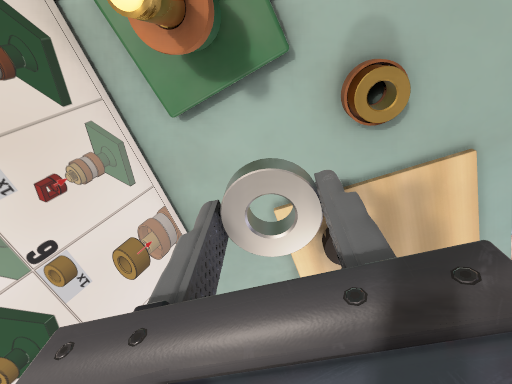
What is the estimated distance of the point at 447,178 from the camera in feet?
0.995

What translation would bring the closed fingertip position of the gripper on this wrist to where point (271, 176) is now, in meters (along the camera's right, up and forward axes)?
(0.000, 0.013, -0.021)

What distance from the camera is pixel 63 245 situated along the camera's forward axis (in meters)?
0.247

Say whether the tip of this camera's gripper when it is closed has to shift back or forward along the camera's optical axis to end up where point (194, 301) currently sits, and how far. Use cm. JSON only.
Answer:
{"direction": "back", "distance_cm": 8.5}

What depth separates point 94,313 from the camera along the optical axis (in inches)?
10.46

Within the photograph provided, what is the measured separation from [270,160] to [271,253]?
51mm

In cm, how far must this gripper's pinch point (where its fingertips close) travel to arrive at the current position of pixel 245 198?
2.0

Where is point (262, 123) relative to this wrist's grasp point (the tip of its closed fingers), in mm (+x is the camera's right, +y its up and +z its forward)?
(-1, 77, 137)

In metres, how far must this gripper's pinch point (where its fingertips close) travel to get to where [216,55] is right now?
0.163

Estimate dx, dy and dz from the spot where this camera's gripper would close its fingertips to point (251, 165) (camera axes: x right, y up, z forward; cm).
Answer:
(-1.0, 1.9, -1.2)

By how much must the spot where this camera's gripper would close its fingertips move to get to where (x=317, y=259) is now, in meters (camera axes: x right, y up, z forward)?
(0.071, -0.081, 0.205)

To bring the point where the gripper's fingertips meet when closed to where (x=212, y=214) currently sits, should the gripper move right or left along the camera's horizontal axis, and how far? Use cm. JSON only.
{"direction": "left", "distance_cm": 3.0}

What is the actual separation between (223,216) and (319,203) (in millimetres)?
49

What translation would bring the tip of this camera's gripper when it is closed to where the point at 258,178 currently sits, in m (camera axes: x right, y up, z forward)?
(-0.007, 0.012, -0.020)

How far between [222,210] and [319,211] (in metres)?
0.049

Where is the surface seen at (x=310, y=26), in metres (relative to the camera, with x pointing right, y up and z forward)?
(0.049, 0.148, 0.252)

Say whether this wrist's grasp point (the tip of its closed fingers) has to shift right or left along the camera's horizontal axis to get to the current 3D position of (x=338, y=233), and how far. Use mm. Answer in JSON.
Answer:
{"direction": "right", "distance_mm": 21}

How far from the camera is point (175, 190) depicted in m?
0.333

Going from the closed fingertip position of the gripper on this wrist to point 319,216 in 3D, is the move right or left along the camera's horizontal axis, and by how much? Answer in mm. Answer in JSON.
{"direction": "right", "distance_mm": 25}

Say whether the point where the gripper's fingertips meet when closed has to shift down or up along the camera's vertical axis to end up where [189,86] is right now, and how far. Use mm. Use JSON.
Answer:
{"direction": "up", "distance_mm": 104}
